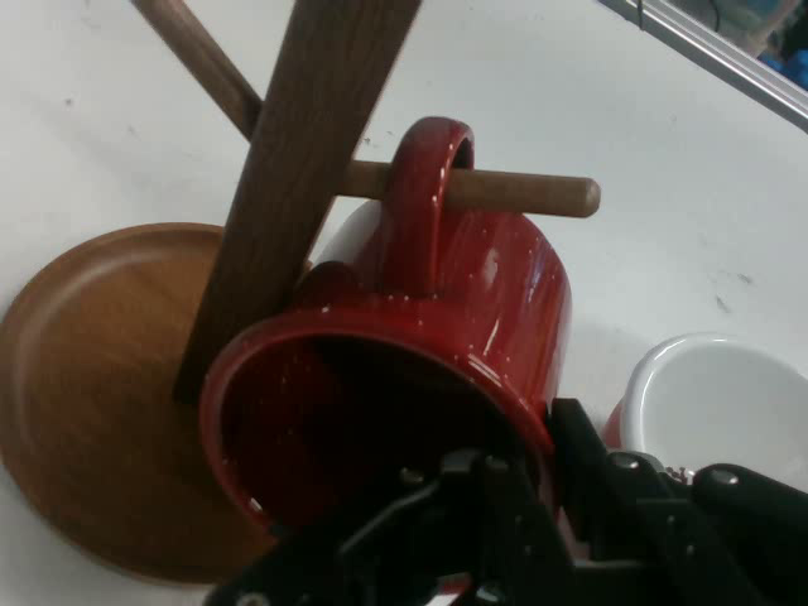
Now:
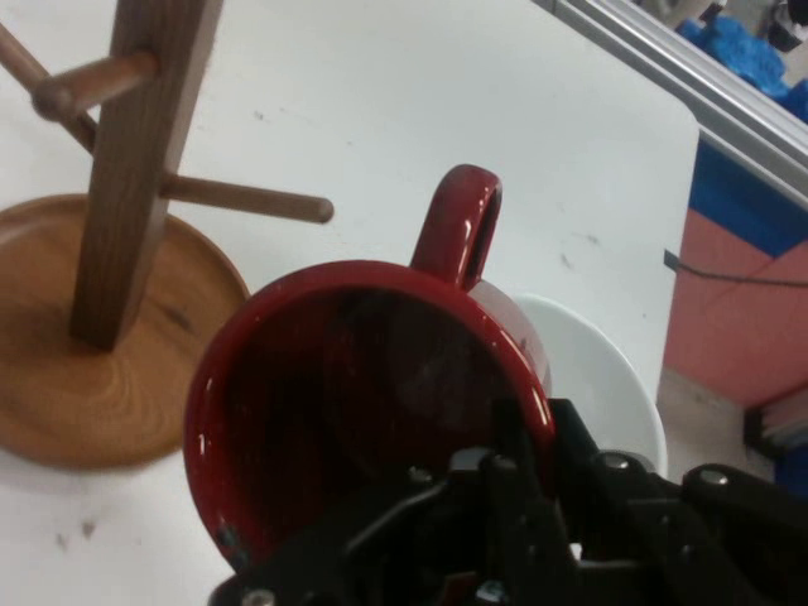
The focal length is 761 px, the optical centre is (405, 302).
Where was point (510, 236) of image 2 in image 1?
[657, 275]
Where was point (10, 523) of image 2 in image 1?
out of view
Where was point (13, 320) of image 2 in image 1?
[100, 380]
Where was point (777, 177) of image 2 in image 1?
out of view
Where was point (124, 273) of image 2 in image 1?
[267, 308]
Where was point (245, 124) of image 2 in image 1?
hidden
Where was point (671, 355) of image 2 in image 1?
hidden
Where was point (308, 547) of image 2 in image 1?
on the gripper
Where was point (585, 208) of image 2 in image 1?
[730, 244]
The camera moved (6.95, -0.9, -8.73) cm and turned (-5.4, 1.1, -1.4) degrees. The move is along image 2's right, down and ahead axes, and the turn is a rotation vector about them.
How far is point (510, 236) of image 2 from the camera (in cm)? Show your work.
Match in image 1: (657, 275)
Lens distortion: small
Without the rotation = (657, 275) rotated by (5.4, -1.1, 1.4) degrees = (644, 209)
Shift in x = 644 − 510 = 134 px
Pixels from centre = 644 − 405 = 239 px
Depth = (focal length × move right − pixels from centre × move ahead) ÷ shift = (761 × 6.95 − 239 × (-8.73)) ÷ 134 = (5288.95 − (-2086.47)) ÷ 134 = 7375.42 ÷ 134 = 55.0 cm
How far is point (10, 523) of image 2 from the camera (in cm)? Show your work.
Match in image 1: out of view, so can't triangulate
Estimated depth ≈ 33.3 cm
